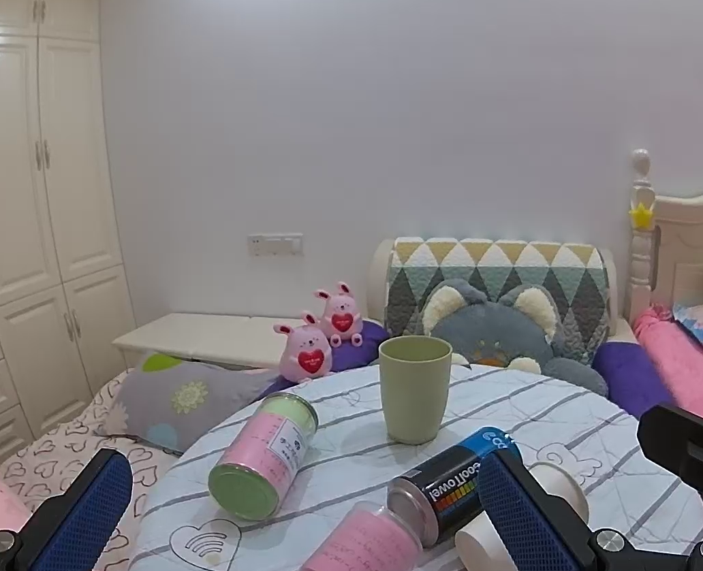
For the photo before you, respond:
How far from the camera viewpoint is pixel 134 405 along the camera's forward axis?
1.182 meters

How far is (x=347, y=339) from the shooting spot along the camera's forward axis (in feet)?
3.608

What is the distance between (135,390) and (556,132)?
1.589m

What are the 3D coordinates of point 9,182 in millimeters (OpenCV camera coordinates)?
(-1451, -505, 1336)

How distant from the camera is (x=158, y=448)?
1.104 metres

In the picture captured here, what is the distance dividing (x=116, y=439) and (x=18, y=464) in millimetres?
385

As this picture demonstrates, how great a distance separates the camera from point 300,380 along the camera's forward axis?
34.60 inches

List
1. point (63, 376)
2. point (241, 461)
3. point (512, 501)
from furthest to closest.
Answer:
point (63, 376) → point (241, 461) → point (512, 501)

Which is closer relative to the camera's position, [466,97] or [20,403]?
[466,97]

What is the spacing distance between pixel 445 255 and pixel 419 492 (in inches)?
40.34

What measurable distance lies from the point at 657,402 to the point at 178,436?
122.5cm

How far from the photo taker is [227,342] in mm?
1472

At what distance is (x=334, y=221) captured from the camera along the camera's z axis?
1498 mm

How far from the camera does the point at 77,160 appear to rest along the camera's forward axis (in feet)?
5.507

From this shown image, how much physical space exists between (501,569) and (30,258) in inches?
78.27

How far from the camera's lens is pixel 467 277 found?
118.2 cm

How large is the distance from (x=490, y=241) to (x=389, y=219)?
0.354 meters

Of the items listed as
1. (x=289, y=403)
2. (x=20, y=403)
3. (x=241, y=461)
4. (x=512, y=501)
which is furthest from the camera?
(x=20, y=403)

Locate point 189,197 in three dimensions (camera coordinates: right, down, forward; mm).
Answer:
(-696, -397, 1711)

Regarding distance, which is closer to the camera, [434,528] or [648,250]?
[434,528]

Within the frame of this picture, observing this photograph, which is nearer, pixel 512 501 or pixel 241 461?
pixel 512 501

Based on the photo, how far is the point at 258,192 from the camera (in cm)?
158.0

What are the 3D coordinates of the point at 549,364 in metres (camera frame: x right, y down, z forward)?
(0.496, 0.182, 0.950)
